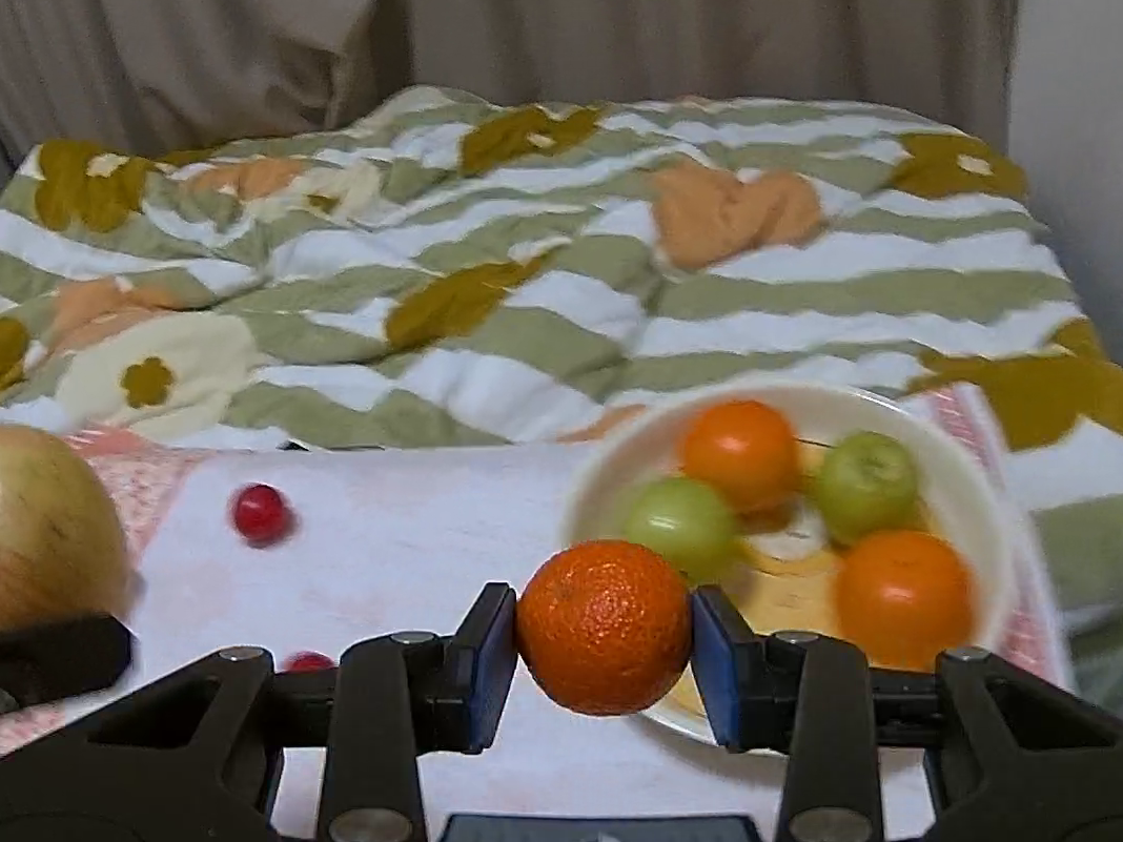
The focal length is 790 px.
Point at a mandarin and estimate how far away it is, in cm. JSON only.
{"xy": [606, 625], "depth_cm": 13.3}
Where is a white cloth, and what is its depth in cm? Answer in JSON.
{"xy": [400, 549], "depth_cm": 38.1}
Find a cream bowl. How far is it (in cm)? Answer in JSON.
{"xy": [994, 506], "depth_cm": 31.5}
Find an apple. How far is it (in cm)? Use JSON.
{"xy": [1, 543], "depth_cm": 12.5}
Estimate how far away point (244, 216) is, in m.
1.058
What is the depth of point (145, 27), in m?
1.183
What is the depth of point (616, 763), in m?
0.287
